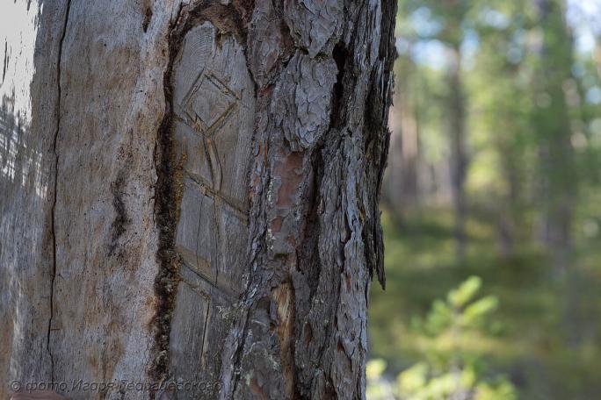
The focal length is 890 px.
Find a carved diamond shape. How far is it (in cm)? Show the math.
Position in the image: (207, 103)
Edge pixels: (199, 131), (215, 78)
Size in the image = √((215 − 199)² + (131 − 78)²) = 55 px
Actual size ≈ 5.8 cm
Depth = focal length × actual size / size in the image = 890 × 5.8 / 55 = 93.9 cm
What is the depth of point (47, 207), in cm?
94.2
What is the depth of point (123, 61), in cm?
92.7
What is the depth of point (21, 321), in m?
0.952
